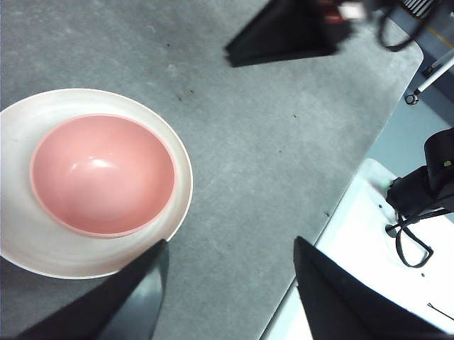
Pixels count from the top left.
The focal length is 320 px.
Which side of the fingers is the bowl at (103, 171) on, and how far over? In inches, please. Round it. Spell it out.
five inches left
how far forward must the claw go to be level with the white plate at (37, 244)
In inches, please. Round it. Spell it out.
four inches
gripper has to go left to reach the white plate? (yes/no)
yes
